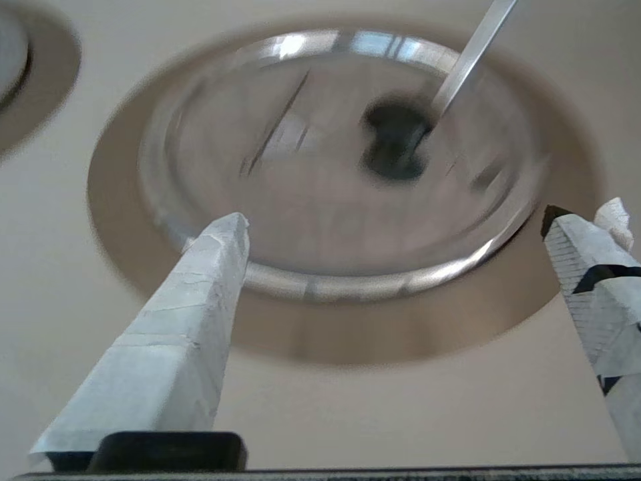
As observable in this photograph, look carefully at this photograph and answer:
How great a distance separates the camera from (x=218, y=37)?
36.9 cm

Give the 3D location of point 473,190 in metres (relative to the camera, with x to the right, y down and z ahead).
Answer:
(0.088, -0.029, 0.241)

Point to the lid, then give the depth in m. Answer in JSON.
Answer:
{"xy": [339, 168], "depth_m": 0.259}

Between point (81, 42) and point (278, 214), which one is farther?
point (81, 42)

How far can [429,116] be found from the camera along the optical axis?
0.253 metres

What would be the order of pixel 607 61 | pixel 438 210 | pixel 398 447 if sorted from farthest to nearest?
pixel 607 61 > pixel 438 210 > pixel 398 447

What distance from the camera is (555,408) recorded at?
16.4 centimetres

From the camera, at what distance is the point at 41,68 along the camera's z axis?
0.351 metres

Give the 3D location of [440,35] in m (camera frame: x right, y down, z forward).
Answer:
(0.100, -0.170, 0.349)

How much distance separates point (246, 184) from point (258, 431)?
0.452ft

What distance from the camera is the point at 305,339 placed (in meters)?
0.193

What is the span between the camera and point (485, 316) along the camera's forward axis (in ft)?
0.632

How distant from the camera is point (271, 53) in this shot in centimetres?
33.7

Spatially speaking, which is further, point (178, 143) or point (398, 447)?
point (178, 143)

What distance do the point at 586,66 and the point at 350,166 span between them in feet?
0.726

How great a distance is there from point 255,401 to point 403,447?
2.42 inches

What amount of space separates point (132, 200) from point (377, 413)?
17.8 cm

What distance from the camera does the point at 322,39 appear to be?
0.342 meters
